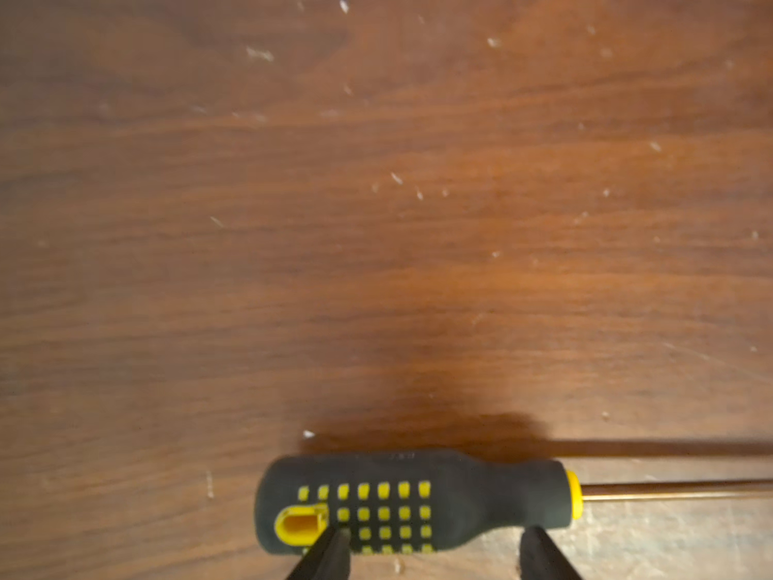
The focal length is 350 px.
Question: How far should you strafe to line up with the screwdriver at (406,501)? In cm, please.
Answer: 0.6 cm to the left

